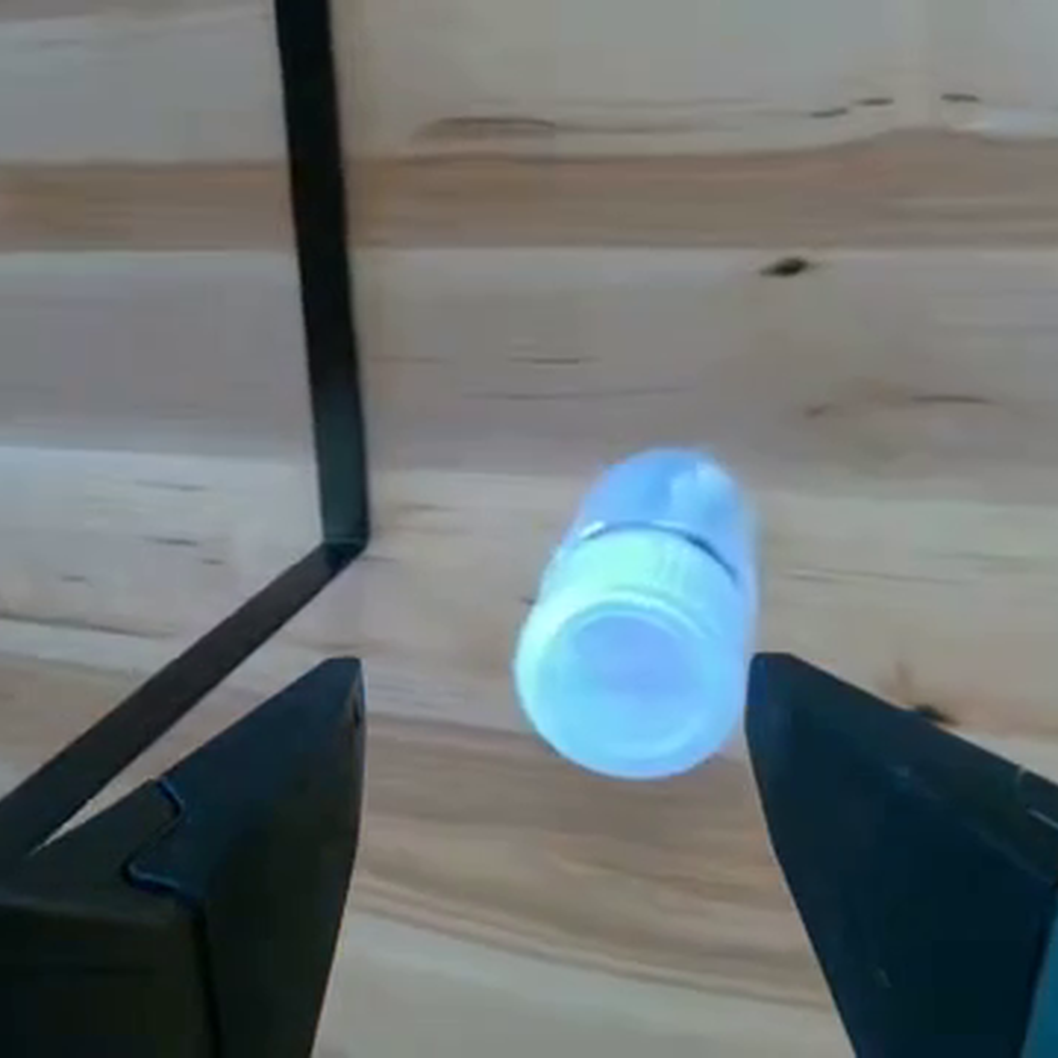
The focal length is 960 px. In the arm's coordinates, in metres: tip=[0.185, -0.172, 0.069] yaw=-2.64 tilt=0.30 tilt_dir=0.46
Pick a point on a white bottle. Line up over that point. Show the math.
White bottle: at (633, 648)
Spot straight below the gripper: (605, 624)
Offset right in the picture ≈ 0.004 m
Offset up in the picture ≈ -0.003 m
Picture right, in the arm's axes = (cos(yaw), sin(yaw)) = (cos(-2.64), sin(-2.64)) = (-0.877, -0.481)
Picture up, in the arm's axes = (-sin(yaw), cos(yaw)) = (0.481, -0.877)
Move = offset right × picture right + offset up × picture up = 0.004 × (-0.877, -0.481) + (-0.003) × (0.481, -0.877) = (-0.005, 0.001) m
New position = tip + move = (0.185, -0.172) + (-0.005, 0.001) = (0.180, -0.171) m
Distance to move = √((-0.005)² + 0.001²) = 0.005 m
Already lined up (within 0.02 m)? 0.005 < 0.02, so yes
